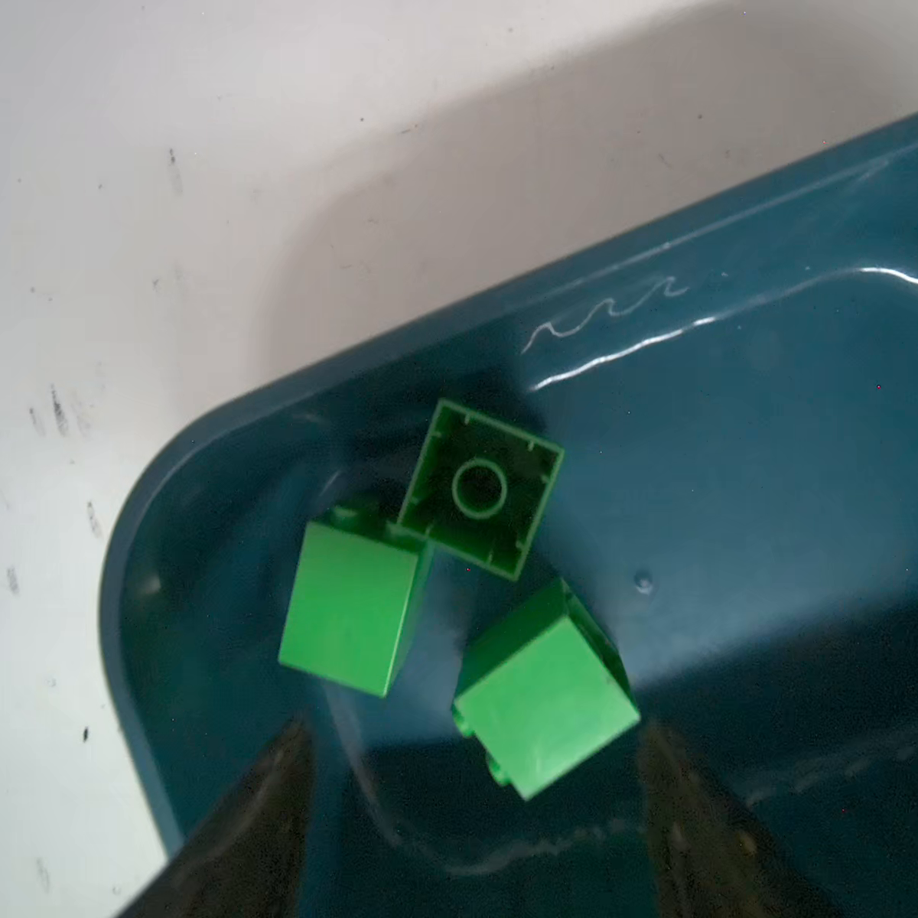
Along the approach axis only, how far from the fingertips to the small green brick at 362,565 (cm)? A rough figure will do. ~5 cm
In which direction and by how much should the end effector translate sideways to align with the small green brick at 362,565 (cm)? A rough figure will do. 3 cm left
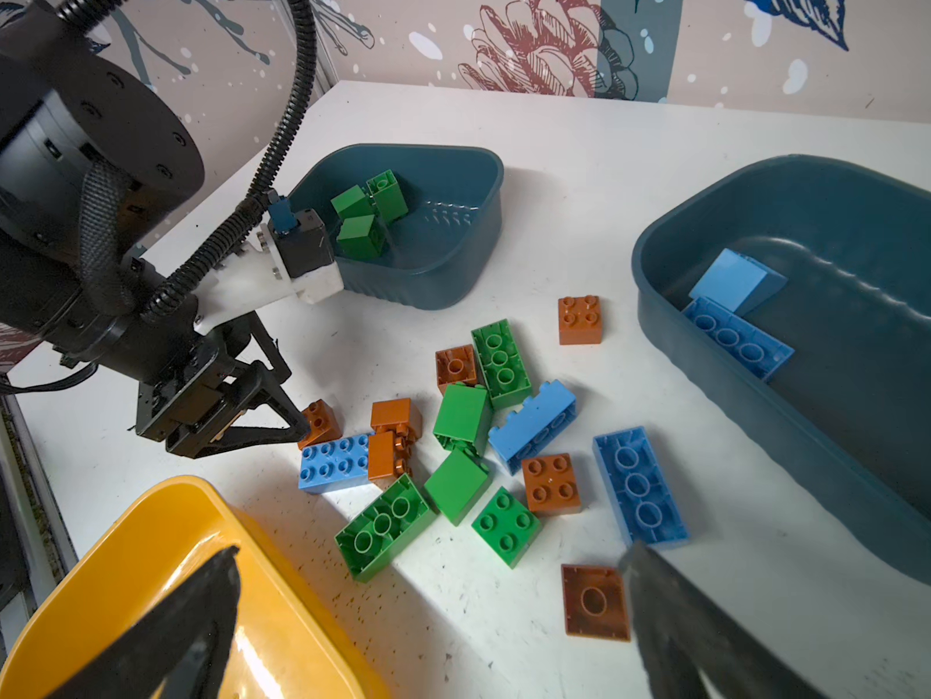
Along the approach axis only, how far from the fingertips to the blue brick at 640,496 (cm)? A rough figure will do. ~11 cm
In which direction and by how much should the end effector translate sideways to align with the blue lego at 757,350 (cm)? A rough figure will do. 21 cm right
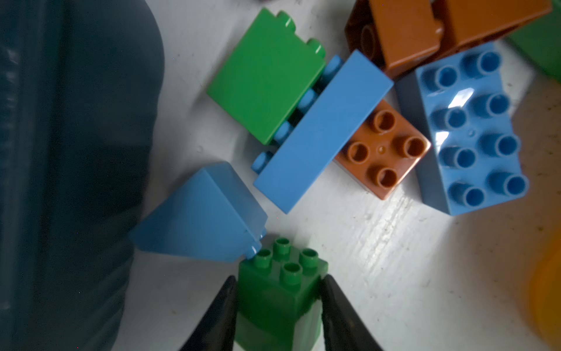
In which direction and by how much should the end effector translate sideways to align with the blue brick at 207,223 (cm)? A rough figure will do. 3 cm left
